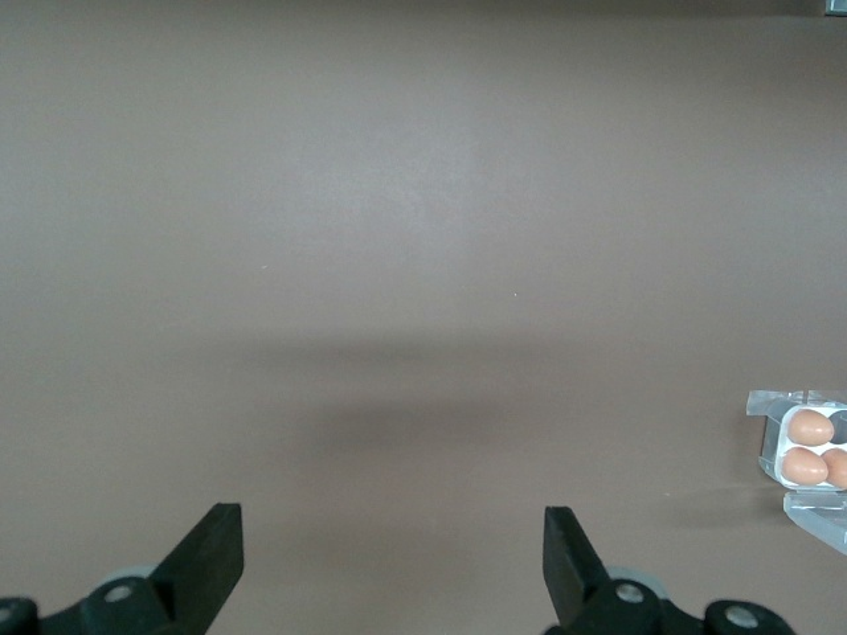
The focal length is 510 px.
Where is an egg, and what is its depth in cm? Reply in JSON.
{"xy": [810, 429], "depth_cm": 56.4}
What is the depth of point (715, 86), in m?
0.551
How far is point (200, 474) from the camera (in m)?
0.578
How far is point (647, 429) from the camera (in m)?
0.600
